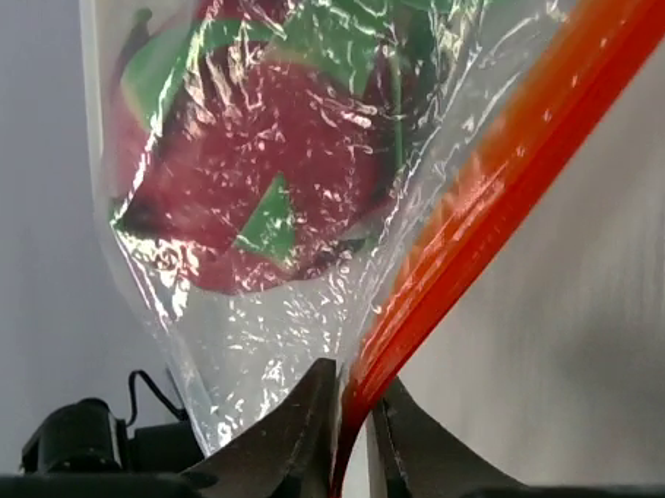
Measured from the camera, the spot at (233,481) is 7.2 centimetres away.
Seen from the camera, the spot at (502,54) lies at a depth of 14.1 centimetres.
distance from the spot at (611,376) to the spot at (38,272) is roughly 74.9 centimetres
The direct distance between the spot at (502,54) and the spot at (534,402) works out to 8.6 centimetres.
